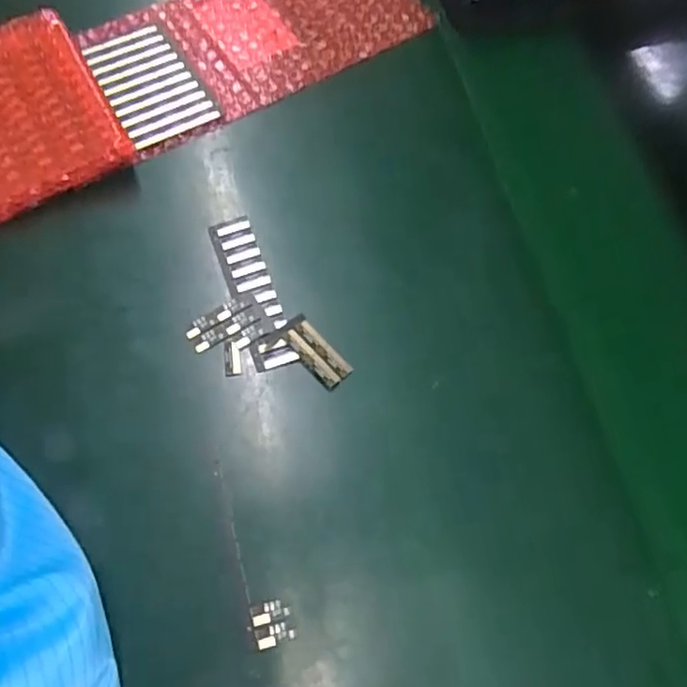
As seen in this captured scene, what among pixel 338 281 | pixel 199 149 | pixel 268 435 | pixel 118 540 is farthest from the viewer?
pixel 199 149

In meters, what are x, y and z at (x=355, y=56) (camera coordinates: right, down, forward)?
(0.008, -0.204, 0.449)

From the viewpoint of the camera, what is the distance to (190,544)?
30.0cm

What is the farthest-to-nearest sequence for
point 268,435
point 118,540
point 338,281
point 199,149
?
point 199,149 > point 338,281 > point 268,435 > point 118,540

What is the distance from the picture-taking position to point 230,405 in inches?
13.02

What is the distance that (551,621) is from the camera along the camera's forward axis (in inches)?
12.09

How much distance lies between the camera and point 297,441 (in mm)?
327

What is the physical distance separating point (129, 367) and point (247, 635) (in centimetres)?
14.9

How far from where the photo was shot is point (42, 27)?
390 mm

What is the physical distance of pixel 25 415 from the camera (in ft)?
1.04

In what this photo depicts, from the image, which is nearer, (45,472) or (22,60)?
(45,472)

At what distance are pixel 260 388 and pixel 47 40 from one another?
26.0 centimetres

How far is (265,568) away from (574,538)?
157mm

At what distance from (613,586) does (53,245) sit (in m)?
0.36

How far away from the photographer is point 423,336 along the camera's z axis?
347 millimetres

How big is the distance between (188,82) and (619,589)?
0.39 metres

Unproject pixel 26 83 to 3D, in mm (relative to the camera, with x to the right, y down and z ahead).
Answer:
(-195, -160, 380)

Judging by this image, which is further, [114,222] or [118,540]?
[114,222]

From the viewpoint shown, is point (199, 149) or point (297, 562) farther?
point (199, 149)

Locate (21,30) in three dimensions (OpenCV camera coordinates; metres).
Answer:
(-0.204, -0.198, 0.390)

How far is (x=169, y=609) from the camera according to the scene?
0.29 metres

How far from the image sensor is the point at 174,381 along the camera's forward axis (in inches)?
13.16

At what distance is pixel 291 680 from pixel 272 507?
0.08 m
